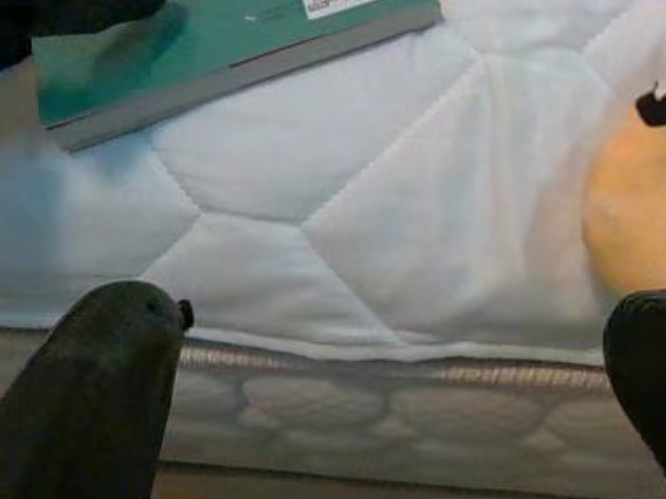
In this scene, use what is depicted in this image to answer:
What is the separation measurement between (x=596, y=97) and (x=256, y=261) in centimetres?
13.3

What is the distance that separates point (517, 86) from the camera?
0.803ft

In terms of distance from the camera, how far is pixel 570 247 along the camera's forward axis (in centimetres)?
23.9

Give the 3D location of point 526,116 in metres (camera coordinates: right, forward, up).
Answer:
(0.066, 0.243, 0.046)

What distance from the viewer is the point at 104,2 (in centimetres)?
23.4

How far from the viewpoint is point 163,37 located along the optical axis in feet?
0.859

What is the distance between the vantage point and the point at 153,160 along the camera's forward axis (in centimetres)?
26.5

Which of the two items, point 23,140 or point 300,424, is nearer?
point 23,140

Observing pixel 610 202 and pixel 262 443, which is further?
pixel 262 443

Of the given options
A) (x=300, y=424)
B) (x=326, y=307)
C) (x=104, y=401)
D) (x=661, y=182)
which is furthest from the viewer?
(x=300, y=424)

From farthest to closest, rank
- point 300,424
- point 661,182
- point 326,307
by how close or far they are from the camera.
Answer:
point 300,424 → point 326,307 → point 661,182

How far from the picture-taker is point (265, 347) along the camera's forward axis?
29.1cm

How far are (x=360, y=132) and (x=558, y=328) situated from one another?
10.0 centimetres

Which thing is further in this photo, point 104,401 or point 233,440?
point 233,440

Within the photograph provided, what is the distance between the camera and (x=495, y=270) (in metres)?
0.249

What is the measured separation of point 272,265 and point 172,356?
17.1cm

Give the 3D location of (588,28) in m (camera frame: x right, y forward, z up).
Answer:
(0.087, 0.242, 0.076)

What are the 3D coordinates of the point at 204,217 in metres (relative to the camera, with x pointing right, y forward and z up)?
(-0.048, 0.266, 0.012)

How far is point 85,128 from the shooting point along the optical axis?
0.259 meters

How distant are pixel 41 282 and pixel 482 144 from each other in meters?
0.181

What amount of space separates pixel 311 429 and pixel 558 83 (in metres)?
0.212

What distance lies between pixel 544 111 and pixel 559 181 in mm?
25

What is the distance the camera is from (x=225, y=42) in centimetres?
25.8
